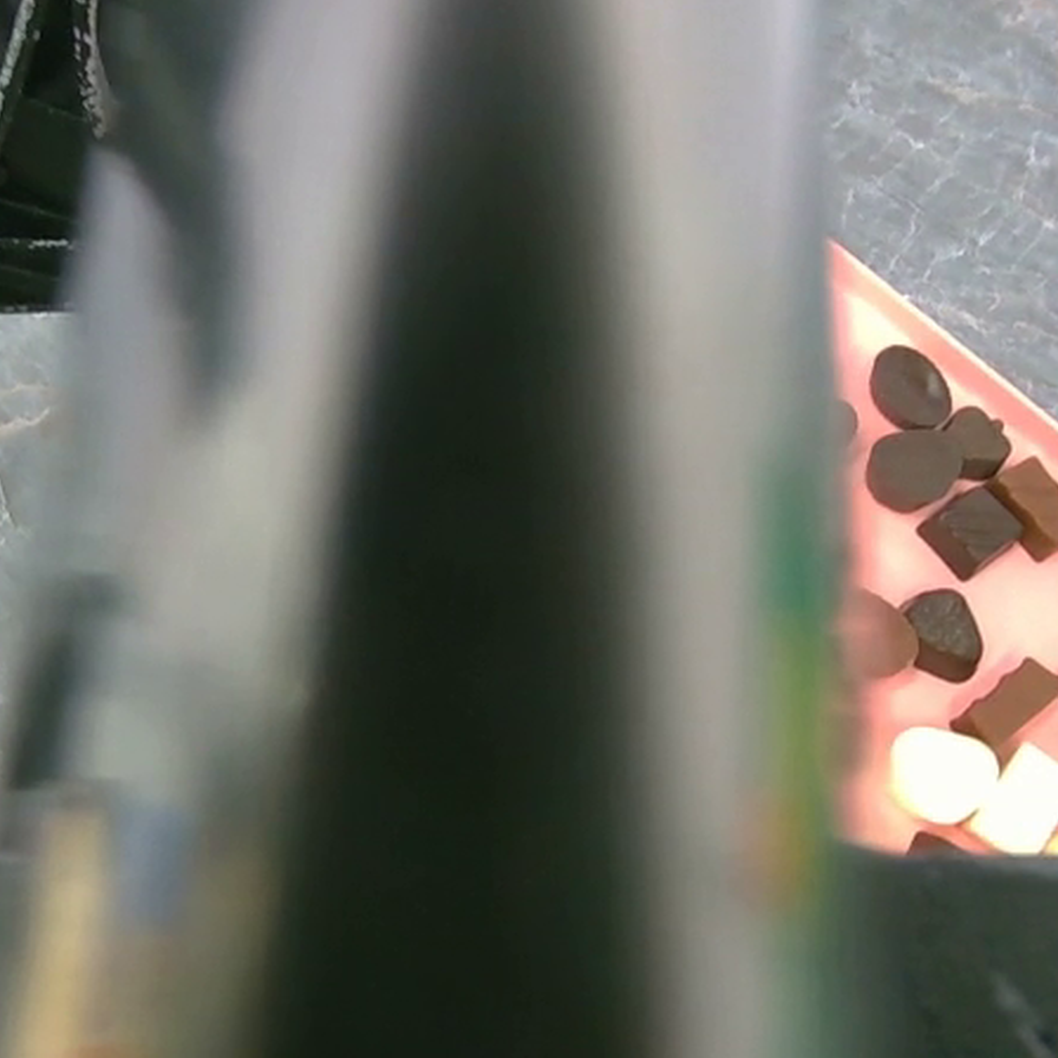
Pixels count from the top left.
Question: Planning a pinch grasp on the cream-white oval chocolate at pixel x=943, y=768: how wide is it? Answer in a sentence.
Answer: A gripper closing on the cream-white oval chocolate at pixel x=943, y=768 needs an opening of about 34 mm.

